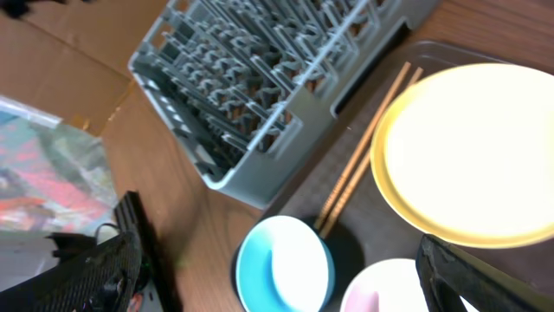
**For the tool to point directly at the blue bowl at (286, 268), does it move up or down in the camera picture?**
down

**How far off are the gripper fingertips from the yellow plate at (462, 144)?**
approx. 0.280 metres

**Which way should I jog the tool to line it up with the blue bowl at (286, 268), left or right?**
right

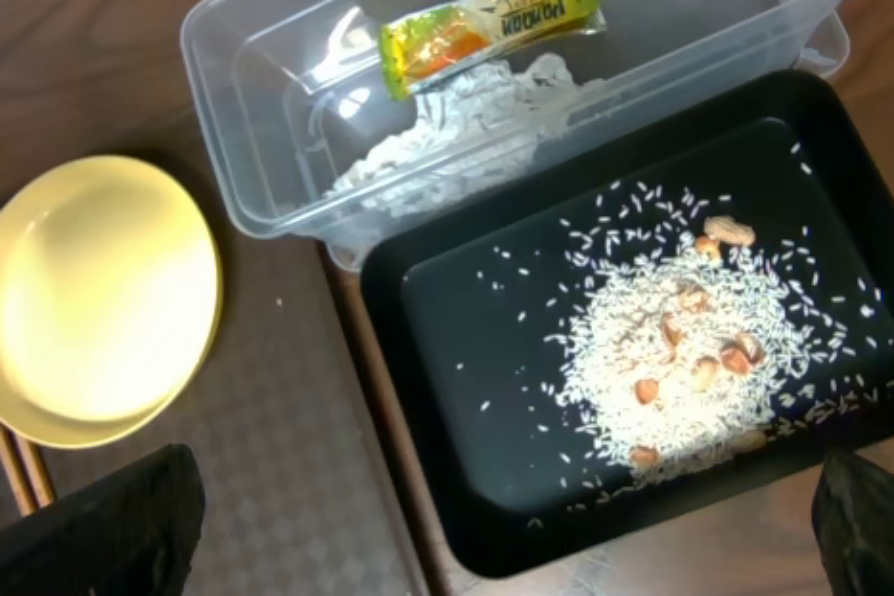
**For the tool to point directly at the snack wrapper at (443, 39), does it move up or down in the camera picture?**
up

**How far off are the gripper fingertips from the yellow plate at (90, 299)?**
approx. 0.418 metres

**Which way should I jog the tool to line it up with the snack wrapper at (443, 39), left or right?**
left

